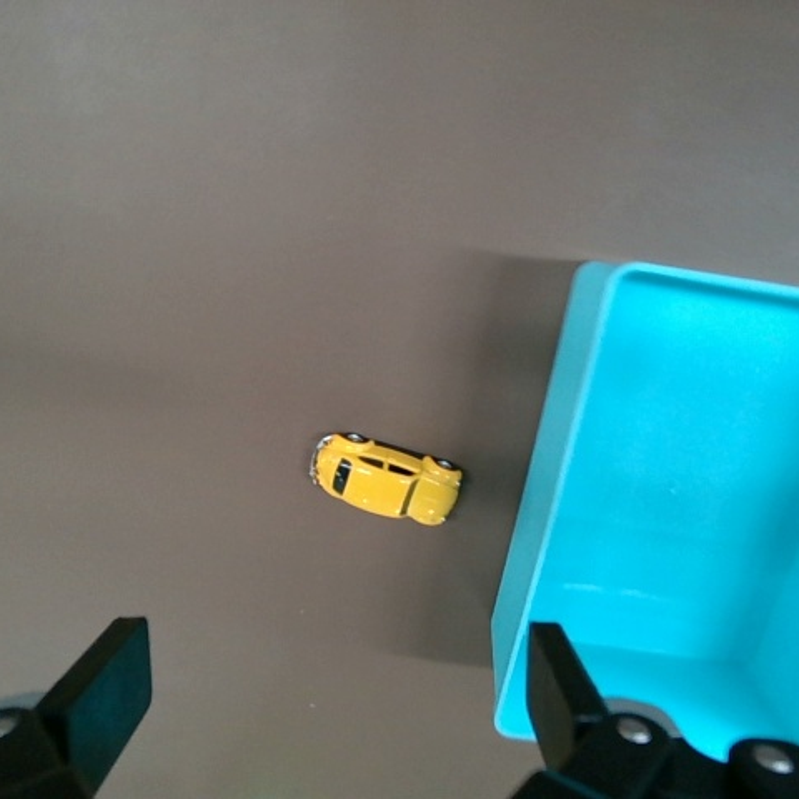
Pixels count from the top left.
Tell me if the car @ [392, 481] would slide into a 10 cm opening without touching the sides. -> Yes.
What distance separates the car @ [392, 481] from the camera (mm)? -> 450 mm.
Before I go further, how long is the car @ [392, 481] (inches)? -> 4.3 in.
